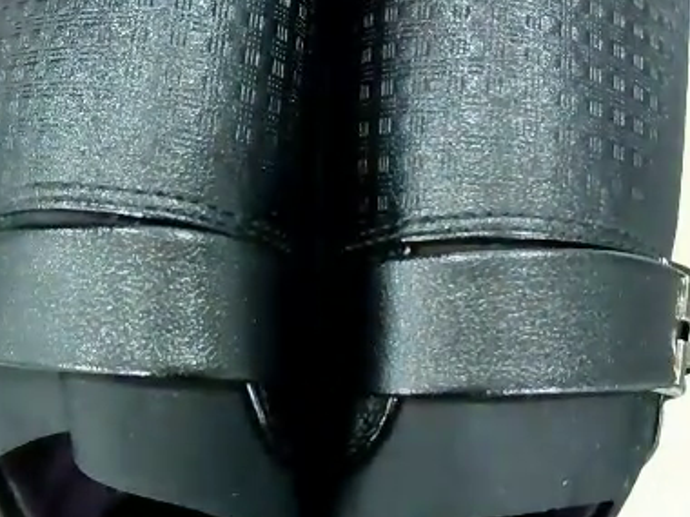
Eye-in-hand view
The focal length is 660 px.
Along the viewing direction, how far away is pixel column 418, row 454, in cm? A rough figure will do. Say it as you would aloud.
Nine centimetres.
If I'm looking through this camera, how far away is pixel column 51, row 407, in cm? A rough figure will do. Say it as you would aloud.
Nine centimetres.
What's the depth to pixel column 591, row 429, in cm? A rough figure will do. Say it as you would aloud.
Nine centimetres.
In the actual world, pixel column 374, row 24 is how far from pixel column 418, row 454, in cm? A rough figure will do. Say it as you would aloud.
Seven centimetres.
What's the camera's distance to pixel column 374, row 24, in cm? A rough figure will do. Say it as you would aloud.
Ten centimetres.
